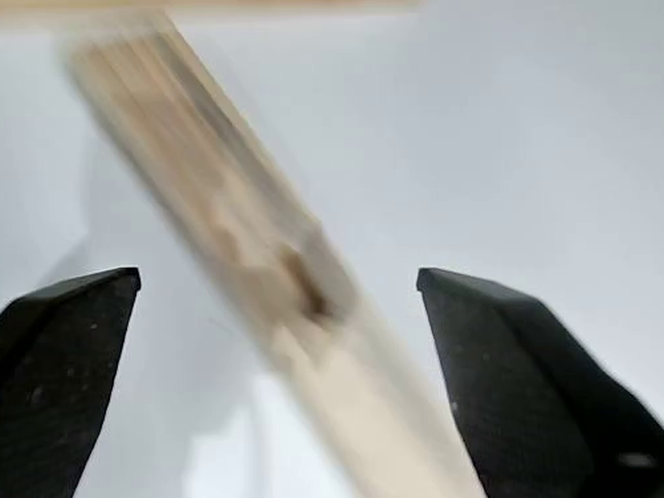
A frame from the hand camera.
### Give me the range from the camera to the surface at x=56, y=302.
~6.8 cm

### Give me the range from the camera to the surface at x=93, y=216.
~13.0 cm

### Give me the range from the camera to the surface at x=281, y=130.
~16.0 cm

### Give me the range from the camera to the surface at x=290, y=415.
~13.5 cm

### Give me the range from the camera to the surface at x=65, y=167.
~13.1 cm

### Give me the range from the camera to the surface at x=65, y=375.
~6.6 cm

